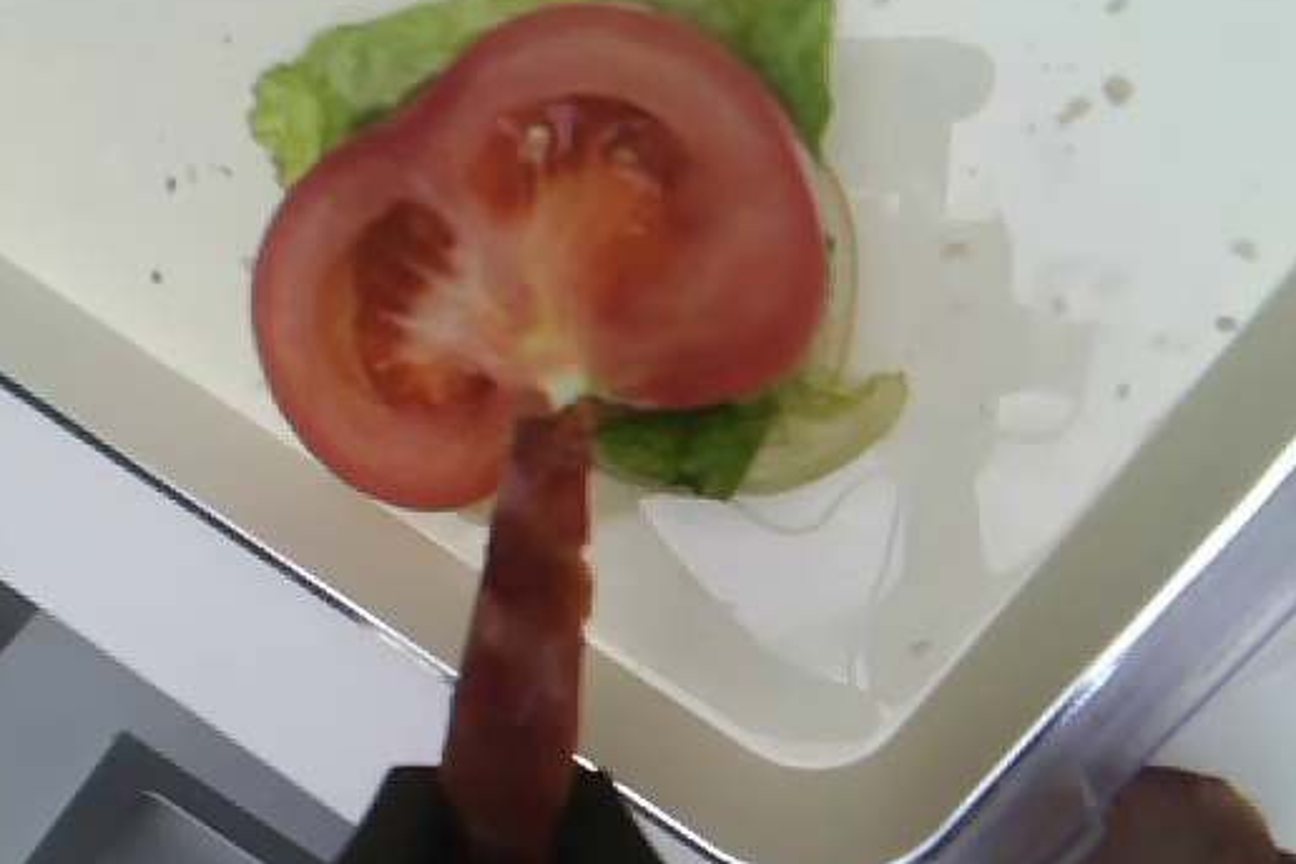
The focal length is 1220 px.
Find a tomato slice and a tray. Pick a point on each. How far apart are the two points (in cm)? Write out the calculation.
Tomato slice: at (583, 214), depth: about 17.9 cm
Tray: at (8, 144), depth: about 24.0 cm
Difference in the image plane: about 11.2 cm
Depth difference = 24.0 - 17.9 = 6.1 cm
Total distance = sqrt(difference in the image plane^2 + depth difference^2) = sqrt(11.2^2 + 6.1^2) = 12.8 cm
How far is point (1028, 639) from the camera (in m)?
0.217
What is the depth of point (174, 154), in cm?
23.1
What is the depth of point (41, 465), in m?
0.265
